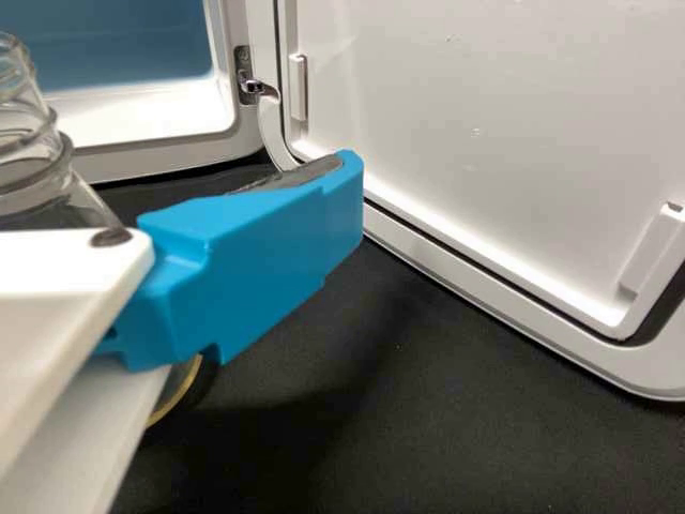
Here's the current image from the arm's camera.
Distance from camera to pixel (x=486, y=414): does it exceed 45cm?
no

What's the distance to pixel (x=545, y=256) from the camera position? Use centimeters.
18.9cm

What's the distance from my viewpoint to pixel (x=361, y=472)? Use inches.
6.9in

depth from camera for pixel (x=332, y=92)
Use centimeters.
24.0cm

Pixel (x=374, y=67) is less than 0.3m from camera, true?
yes

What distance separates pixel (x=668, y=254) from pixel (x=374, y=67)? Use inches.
5.4in

